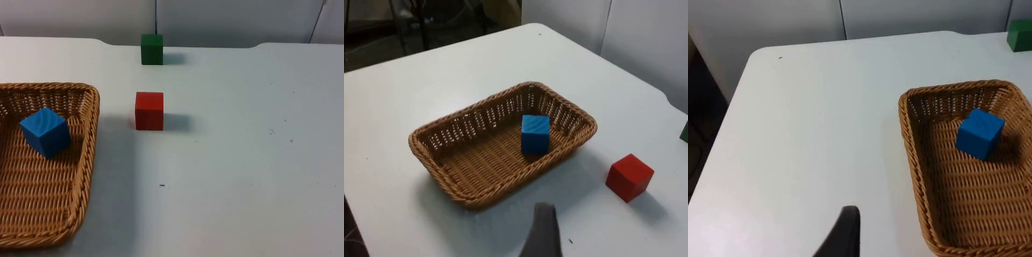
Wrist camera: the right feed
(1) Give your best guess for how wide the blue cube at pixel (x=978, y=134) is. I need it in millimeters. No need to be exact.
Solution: About 63mm across.
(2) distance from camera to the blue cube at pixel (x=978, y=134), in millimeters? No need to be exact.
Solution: I'd estimate 484mm.
